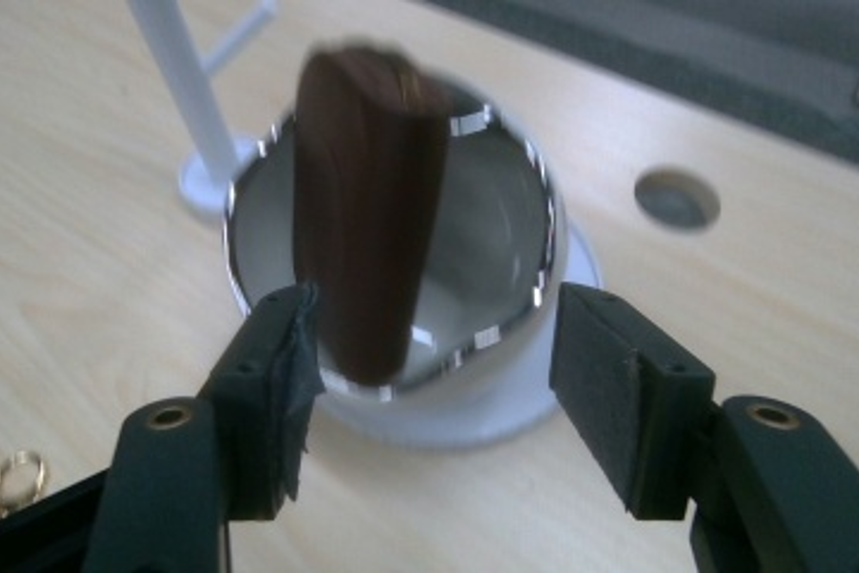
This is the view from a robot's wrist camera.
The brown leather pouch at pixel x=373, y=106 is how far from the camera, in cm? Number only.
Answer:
13.7
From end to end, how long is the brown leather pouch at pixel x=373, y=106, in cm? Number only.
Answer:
10.5
